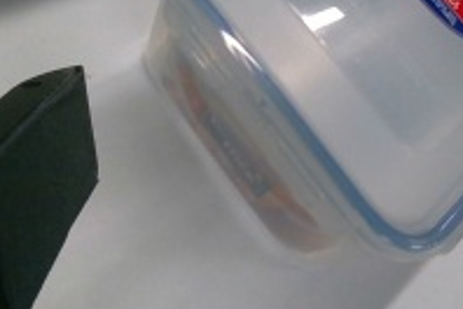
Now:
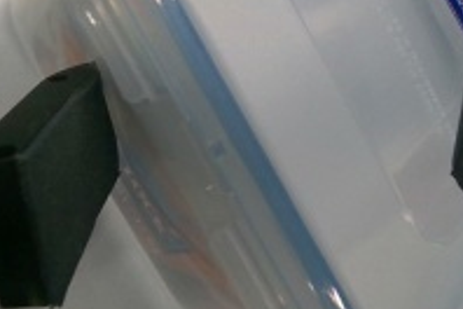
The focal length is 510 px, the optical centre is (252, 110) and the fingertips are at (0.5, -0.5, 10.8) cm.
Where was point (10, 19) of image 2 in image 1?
[146, 67]
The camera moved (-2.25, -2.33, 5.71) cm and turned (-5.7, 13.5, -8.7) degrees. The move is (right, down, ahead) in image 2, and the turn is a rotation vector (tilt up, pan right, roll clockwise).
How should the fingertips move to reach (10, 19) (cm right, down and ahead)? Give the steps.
Match in image 1: (146, 67)
Lens distortion: small
Without the rotation = (146, 67) rotated by (5.7, -13.5, 8.7) degrees = (22, -17)
Parallax in y = -17 - 19 = -36 px
Pixels from centre = -17 - 110 = -127 px
Depth = (focal length * move down - pixels from centre * move ahead) / parallax = (510 * (-2.33) - (-127) * 5.71) / (-36) = (-1188.3 - (-725.17)) / (-36) = -463.13 / (-36) = 12.9 cm
Right of the camera = (x - centre x) * depth / focal length = (10 - 252) * 12.9 / 510 = -6.1 cm
Down from the camera = (y - centre y) * depth / focal length = (19 - 110) * 12.9 / 510 = -2.3 cm
From the fingertips = (right, down, depth) - fingertips = (-6.1, -2.3, 12.9) - (0.5, -0.5, 10.8) = (-6.6, -1.8, 2.1) cm
Would the fingertips close on that exact spot? no
